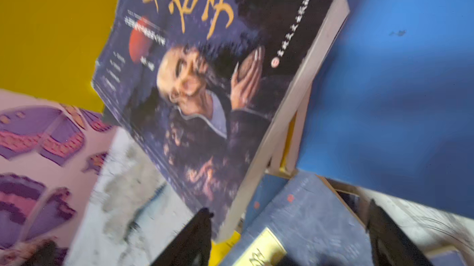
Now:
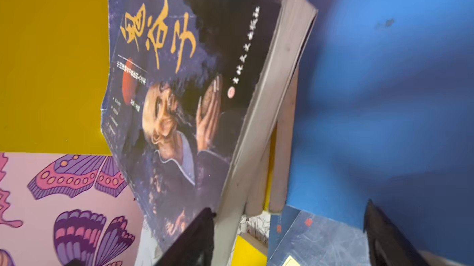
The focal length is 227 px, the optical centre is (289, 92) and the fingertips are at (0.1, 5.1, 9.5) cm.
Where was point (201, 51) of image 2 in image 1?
[240, 24]
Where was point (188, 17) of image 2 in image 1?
out of view
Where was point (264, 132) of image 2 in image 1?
[298, 100]
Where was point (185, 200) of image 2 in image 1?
[214, 150]
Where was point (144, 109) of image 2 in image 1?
[161, 68]
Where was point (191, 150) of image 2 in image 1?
[224, 108]
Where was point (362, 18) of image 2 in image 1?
[379, 25]
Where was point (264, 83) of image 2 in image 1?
[307, 59]
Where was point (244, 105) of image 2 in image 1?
[290, 73]
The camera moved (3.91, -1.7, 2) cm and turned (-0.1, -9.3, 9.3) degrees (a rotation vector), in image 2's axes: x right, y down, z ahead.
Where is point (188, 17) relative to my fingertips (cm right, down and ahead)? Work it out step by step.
Match in image 1: out of view, so can't triangulate
Depth by eye: about 14.1 cm
Right of the camera: about -6.2 cm
Down from the camera: about -4.3 cm
From the fingertips = (right, down, depth) - fingertips = (-6.2, -4.3, 14.1) - (0.1, 5.1, 9.5) = (-6.3, -9.4, 4.6) cm
Between the fingers? no
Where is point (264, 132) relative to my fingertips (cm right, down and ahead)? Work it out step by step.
Match in image 1: (298, 100)
Lens distortion: small
Corrected for the turn = (298, 100) rotated by (0.1, 9.3, -9.3) degrees = (336, 95)
Parallax in x = 336 - 264 = 72 px
Pixels from centre = 336 - 289 = 47 px
Depth = (focal length * move right - pixels from centre * move ahead) / parallax = (227 * 3.91 - 47 * 2) / 72 = (887.57 - 94) / 72 = 793.57 / 72 = 11.0 cm
Right of the camera = (x - centre x) * depth / focal length = (264 - 289) * 11.0 / 227 = -1.2 cm
Down from the camera = (y - centre y) * depth / focal length = (132 - 92) * 11.0 / 227 = 1.9 cm
From the fingertips = (right, down, depth) - fingertips = (-1.2, 1.9, 11.0) - (0.1, 5.1, 9.5) = (-1.3, -3.2, 1.5) cm
Between the fingers? no
